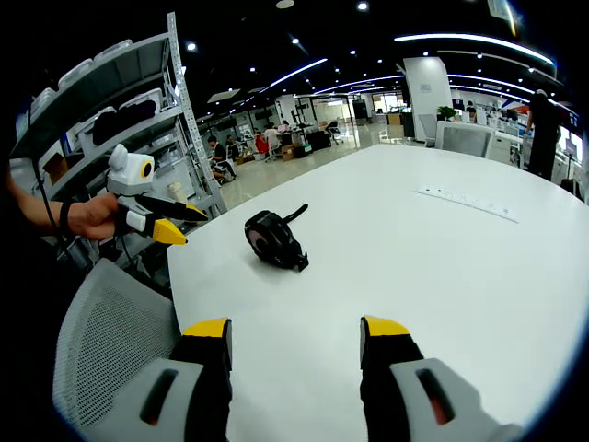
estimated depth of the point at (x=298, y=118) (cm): 539.1
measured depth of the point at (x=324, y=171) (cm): 73.0
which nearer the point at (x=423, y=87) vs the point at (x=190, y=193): point at (x=190, y=193)
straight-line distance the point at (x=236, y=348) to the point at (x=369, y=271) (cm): 21.3
